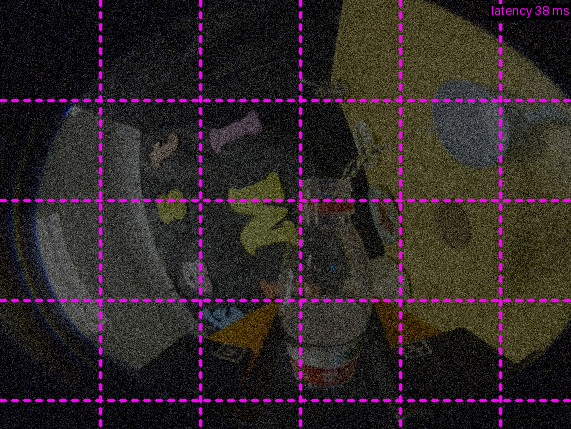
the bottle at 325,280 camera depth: 9 cm.
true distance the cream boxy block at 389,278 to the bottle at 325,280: 50 cm.
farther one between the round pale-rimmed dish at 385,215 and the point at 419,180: The round pale-rimmed dish at 385,215.
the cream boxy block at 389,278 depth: 47 cm.
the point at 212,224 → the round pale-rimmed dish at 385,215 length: 81 cm.
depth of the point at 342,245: 10 cm.
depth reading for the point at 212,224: 97 cm.
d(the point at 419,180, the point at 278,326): 40 cm.
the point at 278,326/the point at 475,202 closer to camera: The point at 278,326.
